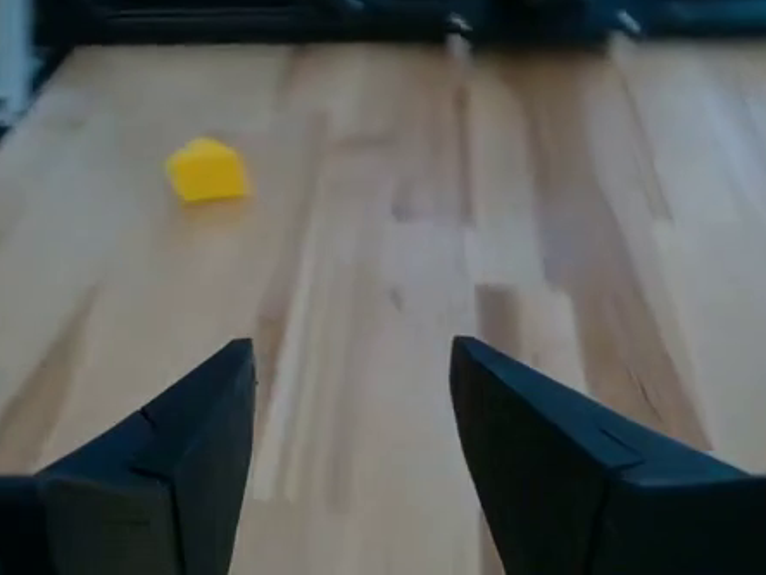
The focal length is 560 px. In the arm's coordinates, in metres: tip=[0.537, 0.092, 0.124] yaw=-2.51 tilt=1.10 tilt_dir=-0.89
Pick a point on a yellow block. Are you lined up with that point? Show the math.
Yellow block: pixel (204, 168)
Going straight down, the gripper lands at: (373, 553)
Gap right in the image ≈ -0.076 m
Gap up in the image ≈ 0.191 m
Image right, in the arm's axes = (cos(yaw), sin(yaw)) = (cos(-2.51), sin(-2.51)) = (-0.807, -0.590)
Image up, in the arm's axes = (-sin(yaw), cos(yaw)) = (0.590, -0.807)
Move = gap right × image right + gap up × image up = -0.076 × (-0.807, -0.590) + 0.191 × (0.590, -0.807) = (0.174, -0.109) m
Target = tip + move = (0.537, 0.092) + (0.174, -0.109) = (0.711, -0.017) m
Distance to move = √(0.174² + (-0.109)²) = 0.205 m
Lined up (within 0.02 m)? 0.205 ≥ 0.02, so no
